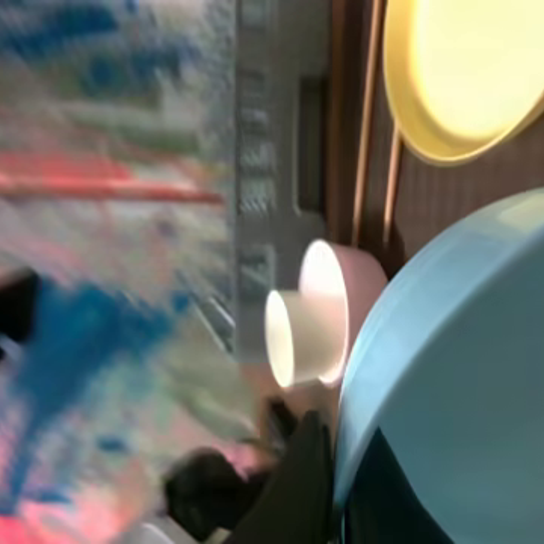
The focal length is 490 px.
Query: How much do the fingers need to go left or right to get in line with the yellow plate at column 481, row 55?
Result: Just about 0.086 m to the right.
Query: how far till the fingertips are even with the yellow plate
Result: 0.232 m more.
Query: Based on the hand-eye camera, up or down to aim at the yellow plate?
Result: Looks like up.
